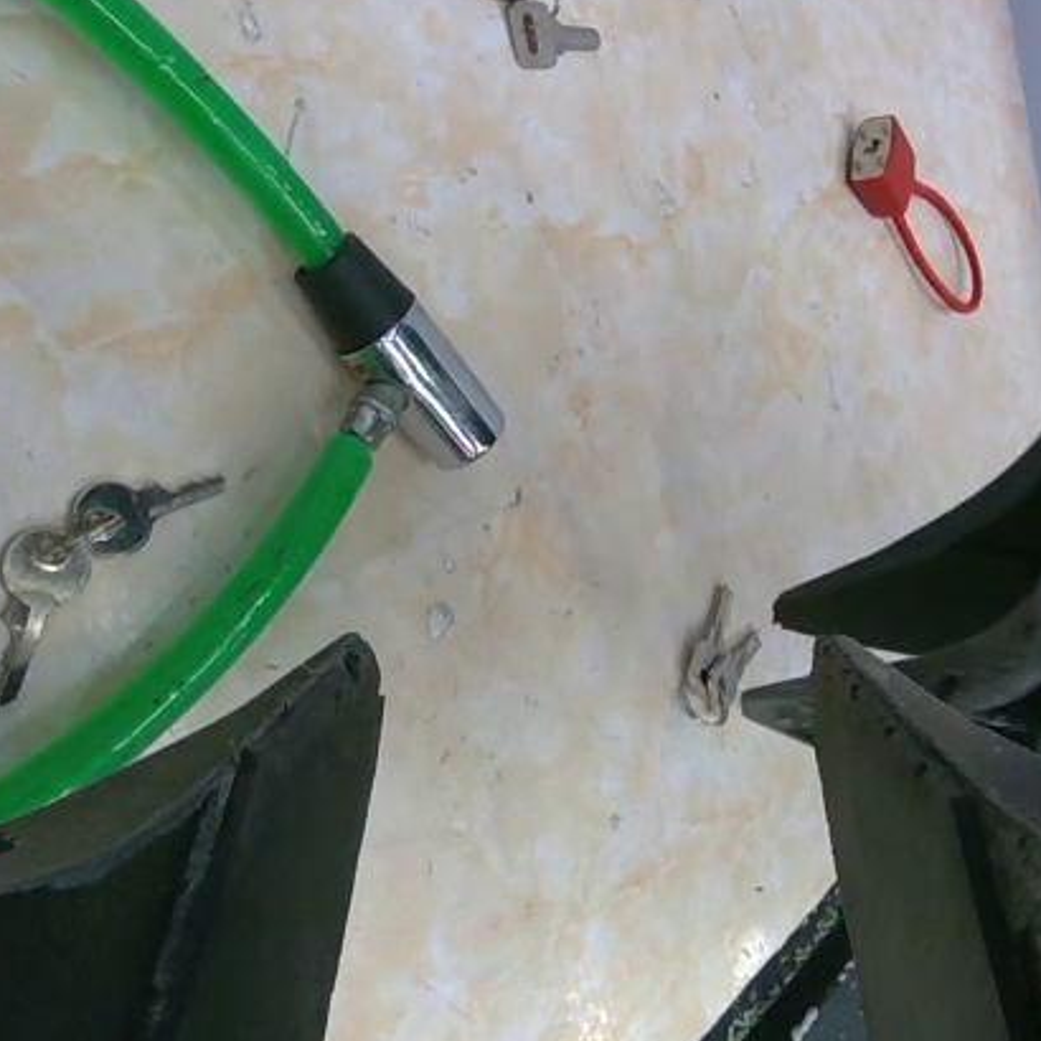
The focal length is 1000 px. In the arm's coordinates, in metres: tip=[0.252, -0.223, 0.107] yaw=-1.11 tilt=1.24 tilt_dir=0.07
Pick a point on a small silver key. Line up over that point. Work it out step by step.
Small silver key: at (542, 39)
Going straight down, the gripper lands at: (272, 684)
Error right in the picture ≈ 0.068 m
Error up in the picture ≈ 0.192 m
Picture right, in the arm's axes = (cos(yaw), sin(yaw)) = (cos(-1.11), sin(-1.11)) = (0.445, -0.896)
Picture up, in the arm's axes = (-sin(yaw), cos(yaw)) = (0.896, 0.445)
Move = error right · picture right + error up · picture up = 0.068 · (0.445, -0.896) + 0.192 · (0.896, 0.445) = (0.202, 0.025) m
Goal = tip + move = (0.252, -0.223) + (0.202, 0.025) = (0.454, -0.198) m
Length of the move = √(0.202² + 0.025²) = 0.204 m
Lined up before moving (within 0.02 m)? 0.204 ≥ 0.02, so no
